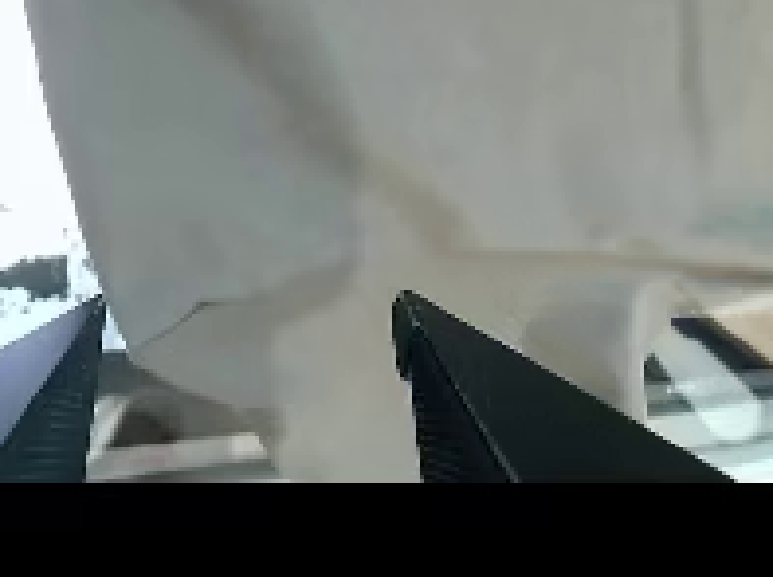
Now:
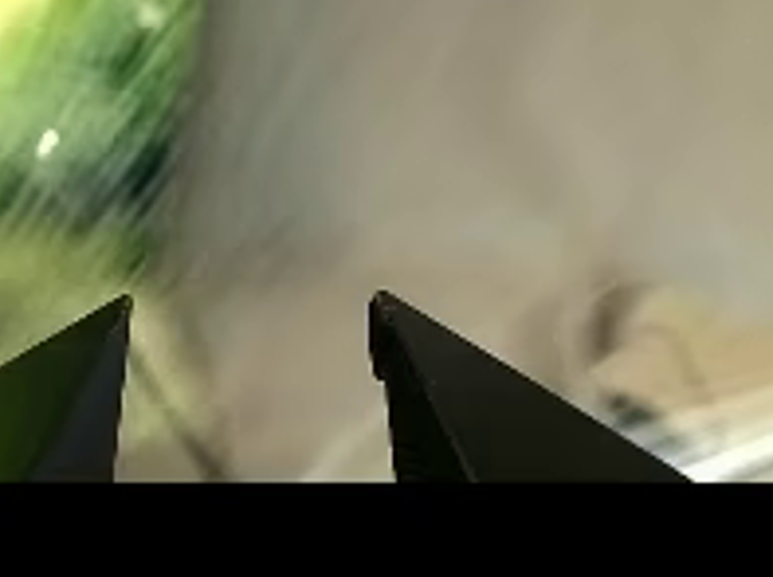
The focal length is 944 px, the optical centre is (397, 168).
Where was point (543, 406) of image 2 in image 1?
on the gripper
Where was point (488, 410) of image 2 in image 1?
on the gripper
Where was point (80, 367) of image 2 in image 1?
on the gripper
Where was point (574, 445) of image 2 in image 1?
on the gripper
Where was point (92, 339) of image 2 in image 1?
on the gripper
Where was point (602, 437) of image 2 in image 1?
on the gripper
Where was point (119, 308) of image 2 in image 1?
on the gripper
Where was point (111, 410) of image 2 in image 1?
on the gripper
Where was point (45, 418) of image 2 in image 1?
on the gripper
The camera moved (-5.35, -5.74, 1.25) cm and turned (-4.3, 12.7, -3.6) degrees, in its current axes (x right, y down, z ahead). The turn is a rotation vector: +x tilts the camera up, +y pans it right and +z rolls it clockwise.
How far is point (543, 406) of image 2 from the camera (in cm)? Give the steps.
Match in image 1: it moves with the camera, so can't triangulate
Depth by eye: about 11.8 cm
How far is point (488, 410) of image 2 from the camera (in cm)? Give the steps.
Match in image 1: it moves with the camera, so can't triangulate
Depth by eye: about 11.6 cm
